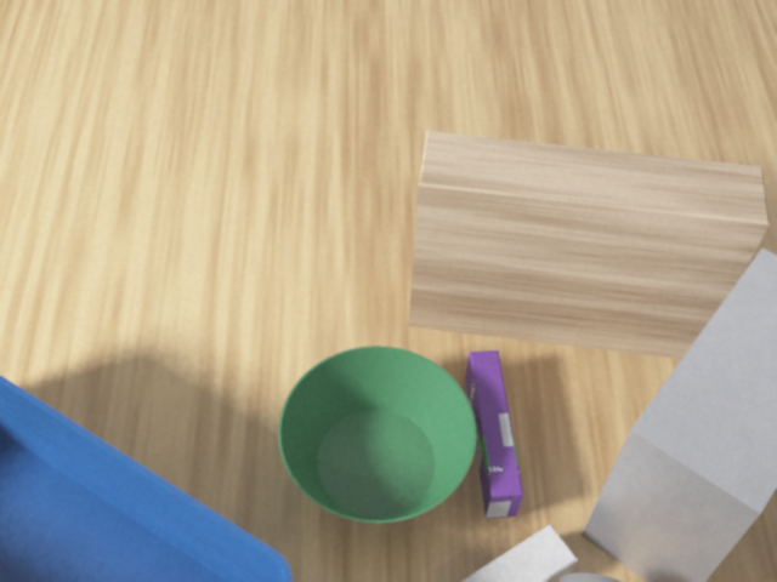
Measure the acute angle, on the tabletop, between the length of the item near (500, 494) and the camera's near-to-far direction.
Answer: around 7°
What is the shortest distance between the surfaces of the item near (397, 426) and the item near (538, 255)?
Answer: around 1.3 in
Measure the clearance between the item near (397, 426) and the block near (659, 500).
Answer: around 2.0 in
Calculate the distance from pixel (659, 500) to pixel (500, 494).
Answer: around 2.7 in
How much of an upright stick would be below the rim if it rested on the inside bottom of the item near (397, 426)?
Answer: around 1.2 in
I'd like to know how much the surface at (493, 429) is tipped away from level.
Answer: around 0°
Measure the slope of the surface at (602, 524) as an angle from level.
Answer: around 90°
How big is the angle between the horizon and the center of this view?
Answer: around 54°
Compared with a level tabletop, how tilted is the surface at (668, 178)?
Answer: around 0°
